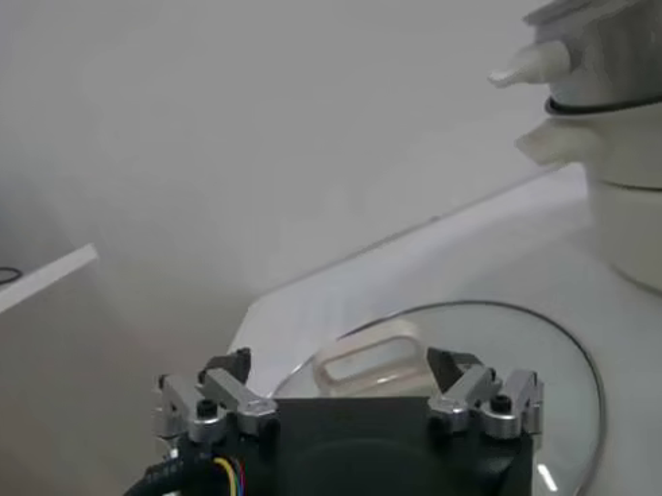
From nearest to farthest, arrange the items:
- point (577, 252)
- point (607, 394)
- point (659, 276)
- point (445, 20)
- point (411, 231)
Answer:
point (607, 394)
point (659, 276)
point (577, 252)
point (445, 20)
point (411, 231)

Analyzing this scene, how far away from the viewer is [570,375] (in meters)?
0.299

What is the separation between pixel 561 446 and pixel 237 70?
0.608 metres

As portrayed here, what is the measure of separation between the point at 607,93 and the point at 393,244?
429 millimetres

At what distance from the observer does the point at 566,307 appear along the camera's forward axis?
0.367m

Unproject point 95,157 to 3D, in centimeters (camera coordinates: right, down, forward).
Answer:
(-38.1, -14.6, 69.9)

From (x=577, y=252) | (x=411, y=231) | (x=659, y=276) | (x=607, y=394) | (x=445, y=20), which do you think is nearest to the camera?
(x=607, y=394)

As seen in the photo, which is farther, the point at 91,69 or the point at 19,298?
the point at 91,69

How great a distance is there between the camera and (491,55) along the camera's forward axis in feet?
2.068

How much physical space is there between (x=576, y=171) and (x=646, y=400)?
44.4 cm

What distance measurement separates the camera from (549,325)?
1.168ft

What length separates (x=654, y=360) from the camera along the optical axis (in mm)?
282

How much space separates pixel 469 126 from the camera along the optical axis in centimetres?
66.1

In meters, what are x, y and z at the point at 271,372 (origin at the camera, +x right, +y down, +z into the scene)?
(-0.066, 0.138, 0.488)

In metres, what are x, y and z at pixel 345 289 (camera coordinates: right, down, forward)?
(0.020, 0.057, 0.615)

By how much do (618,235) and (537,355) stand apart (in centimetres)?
10.9

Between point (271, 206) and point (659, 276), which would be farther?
point (271, 206)

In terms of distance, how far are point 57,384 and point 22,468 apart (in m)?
0.255

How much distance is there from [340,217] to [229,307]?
0.254 m

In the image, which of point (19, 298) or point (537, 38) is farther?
point (19, 298)

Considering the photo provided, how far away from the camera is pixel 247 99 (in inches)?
26.05

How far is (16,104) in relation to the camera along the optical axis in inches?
26.66

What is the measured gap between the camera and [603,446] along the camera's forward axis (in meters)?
0.244
